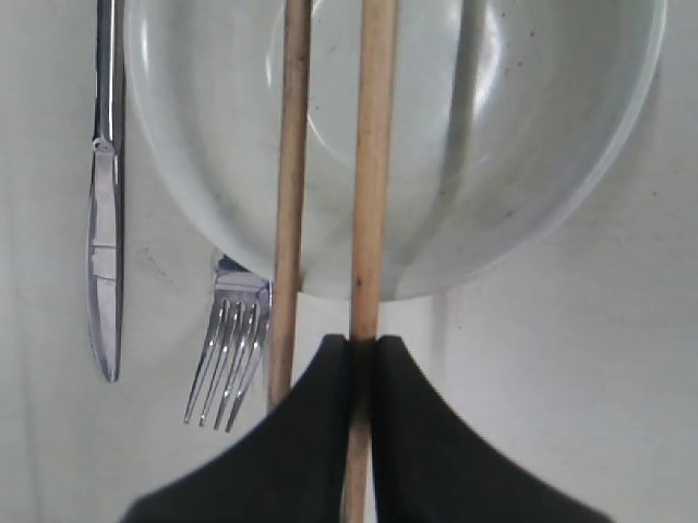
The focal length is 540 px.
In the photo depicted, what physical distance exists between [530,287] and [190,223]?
124 millimetres

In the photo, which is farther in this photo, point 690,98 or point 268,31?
point 268,31

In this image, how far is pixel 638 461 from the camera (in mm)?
163

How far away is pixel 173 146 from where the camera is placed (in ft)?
0.47

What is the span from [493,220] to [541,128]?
4.1cm

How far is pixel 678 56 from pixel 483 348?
0.332 ft

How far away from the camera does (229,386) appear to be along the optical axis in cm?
20.3

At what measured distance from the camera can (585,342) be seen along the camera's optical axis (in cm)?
16.5

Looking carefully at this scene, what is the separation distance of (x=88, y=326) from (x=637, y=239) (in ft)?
0.67

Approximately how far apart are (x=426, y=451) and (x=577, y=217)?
11.2 cm

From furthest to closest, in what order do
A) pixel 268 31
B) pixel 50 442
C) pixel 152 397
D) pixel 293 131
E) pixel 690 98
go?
1. pixel 50 442
2. pixel 152 397
3. pixel 268 31
4. pixel 690 98
5. pixel 293 131

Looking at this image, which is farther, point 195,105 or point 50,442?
point 50,442

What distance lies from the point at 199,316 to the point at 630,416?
0.493 ft

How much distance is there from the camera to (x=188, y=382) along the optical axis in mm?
211

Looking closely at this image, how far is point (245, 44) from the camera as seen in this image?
165 mm

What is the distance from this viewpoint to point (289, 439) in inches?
2.97

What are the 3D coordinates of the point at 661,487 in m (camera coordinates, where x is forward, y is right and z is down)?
(0.162, 0.093, 0.074)

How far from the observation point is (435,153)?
16.7cm

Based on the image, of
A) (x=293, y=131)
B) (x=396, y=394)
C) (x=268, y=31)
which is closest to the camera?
(x=396, y=394)

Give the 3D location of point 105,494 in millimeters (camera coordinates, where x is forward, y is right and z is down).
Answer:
(236, -105, 111)

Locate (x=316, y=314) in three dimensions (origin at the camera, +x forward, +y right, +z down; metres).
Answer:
(0.192, -0.011, 0.027)

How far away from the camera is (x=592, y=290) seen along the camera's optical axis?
163 millimetres

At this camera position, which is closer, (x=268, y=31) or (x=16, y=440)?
(x=268, y=31)
